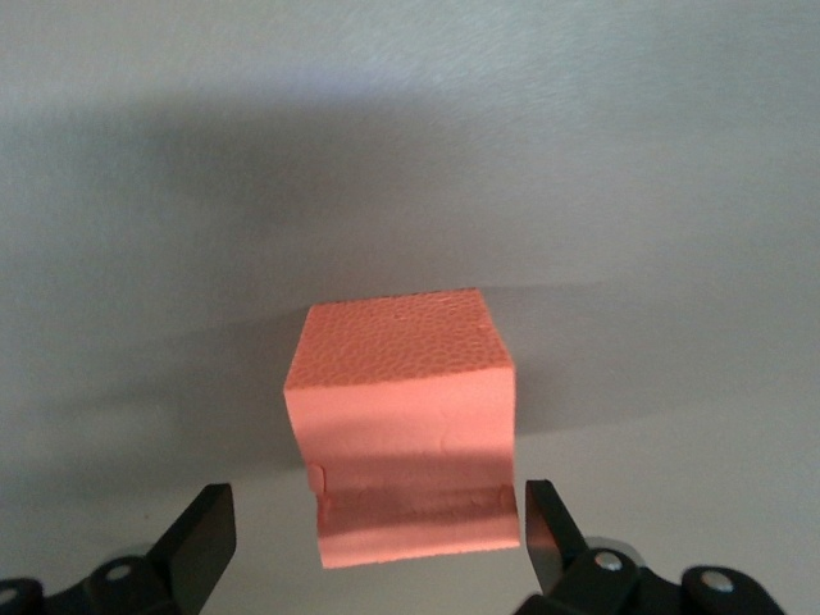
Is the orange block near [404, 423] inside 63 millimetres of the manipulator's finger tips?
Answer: Yes
